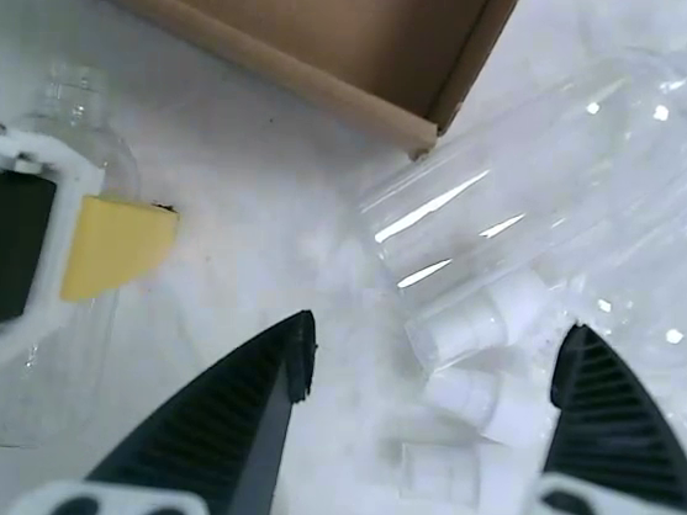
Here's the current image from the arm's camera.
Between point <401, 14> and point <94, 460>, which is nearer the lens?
Point <401, 14>

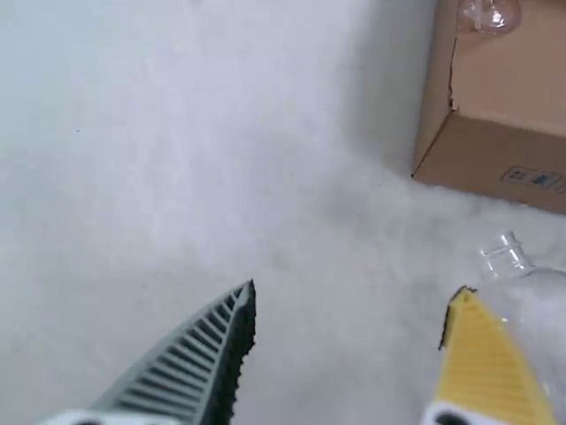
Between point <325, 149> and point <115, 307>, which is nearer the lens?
Point <115, 307>

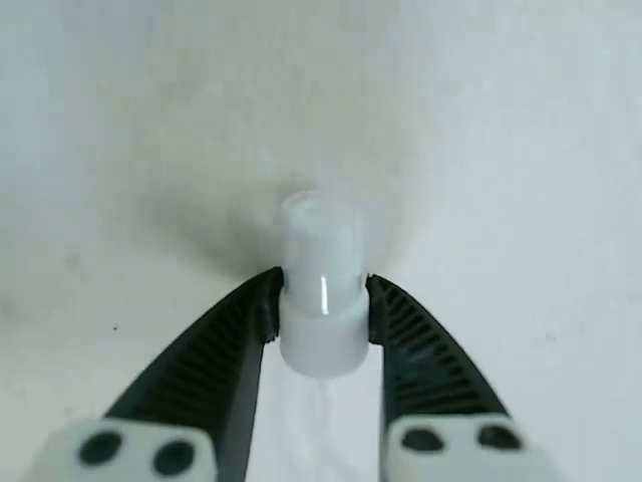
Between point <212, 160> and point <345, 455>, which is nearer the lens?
Point <212, 160>

